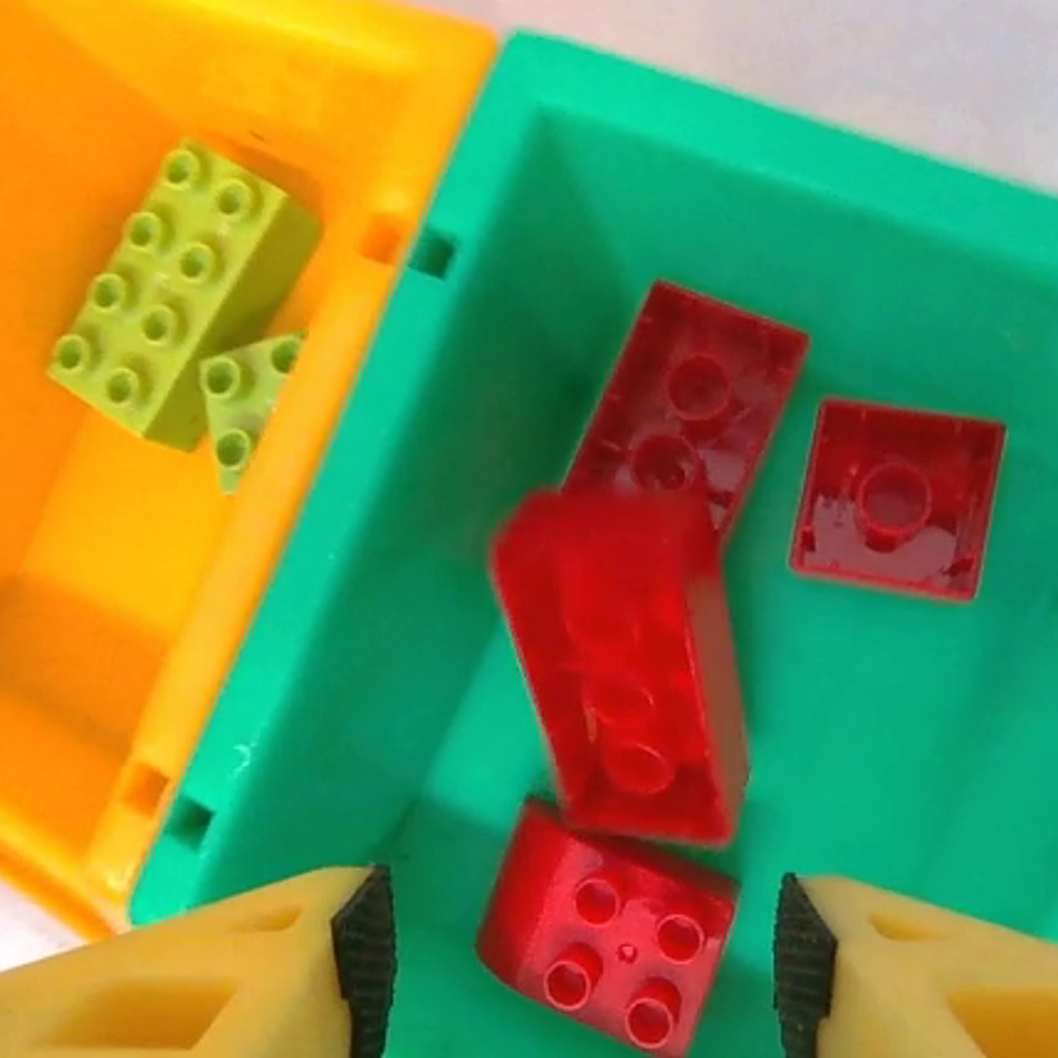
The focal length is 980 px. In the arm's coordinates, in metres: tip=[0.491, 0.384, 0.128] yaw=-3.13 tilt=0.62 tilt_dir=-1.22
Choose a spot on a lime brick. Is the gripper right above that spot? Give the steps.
Lime brick: at (216, 245)
Going straight down, the gripper lands at: (686, 811)
Error right in the picture ≈ -0.103 m
Error up in the picture ≈ 0.116 m
Picture right, in the arm's axes = (cos(yaw), sin(yaw)) = (cos(-3.13), sin(-3.13)) = (-1.000, -0.012)
Picture up, in the arm's axes = (-sin(yaw), cos(yaw)) = (0.012, -1.000)
Move = error right × picture right + error up × picture up = -0.103 × (-1.000, -0.012) + 0.116 × (0.012, -1.000) = (0.104, -0.115) m
New position = tip + move = (0.491, 0.384) + (0.104, -0.115) = (0.595, 0.269) m
Length of the move = √(0.104² + (-0.115)²) = 0.155 m
Lined up (within 0.02 m)? 0.155 ≥ 0.02, so no
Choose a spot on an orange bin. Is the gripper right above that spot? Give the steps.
Orange bin: at (23, 582)
Going straight down, the gripper lands at: (686, 811)
Error right in the picture ≈ -0.167 m
Error up in the picture ≈ 0.046 m
Picture right, in the arm's axes = (cos(yaw), sin(yaw)) = (cos(-3.13), sin(-3.13)) = (-1.000, -0.012)
Picture up, in the arm's axes = (-sin(yaw), cos(yaw)) = (0.012, -1.000)
Move = error right × picture right + error up × picture up = -0.167 × (-1.000, -0.012) + 0.046 × (0.012, -1.000) = (0.168, -0.044) m
New position = tip + move = (0.491, 0.384) + (0.168, -0.044) = (0.659, 0.340) m
Length of the move = √(0.168² + (-0.044)²) = 0.174 m
Lined up (within 0.02 m)? 0.174 ≥ 0.02, so no
